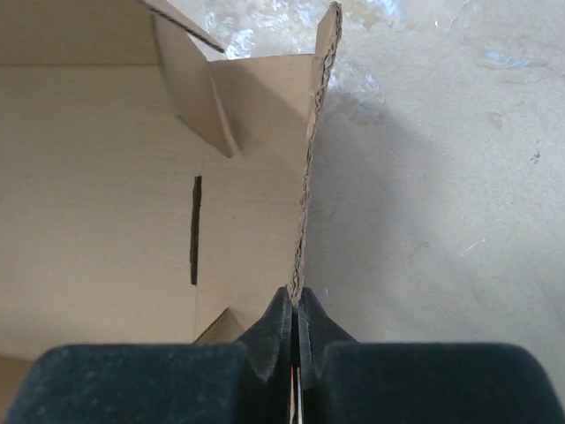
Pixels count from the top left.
farther object (pixel (137, 128) | pixel (518, 304)) = pixel (137, 128)
pixel (522, 254) depth (from camera) (inches) = 7
pixel (244, 62) depth (inches) = 8
pixel (137, 128) → pixel (68, 315) length (inches) = 5
pixel (221, 18) camera depth (inches) = 9
pixel (342, 238) z distance from camera (inches) = 8
depth reading for pixel (68, 315) (inches) = 9
pixel (518, 304)–pixel (244, 62) distance (inches) = 8
